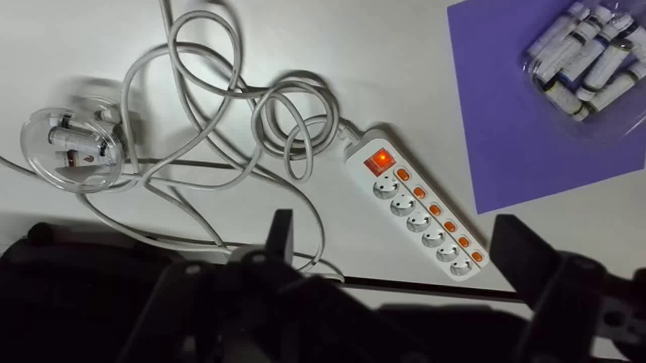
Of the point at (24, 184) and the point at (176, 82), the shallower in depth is the point at (176, 82).
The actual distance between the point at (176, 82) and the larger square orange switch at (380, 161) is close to 11.5 inches.
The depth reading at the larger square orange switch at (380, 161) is 20.6 inches.
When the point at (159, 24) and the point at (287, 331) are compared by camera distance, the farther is the point at (159, 24).
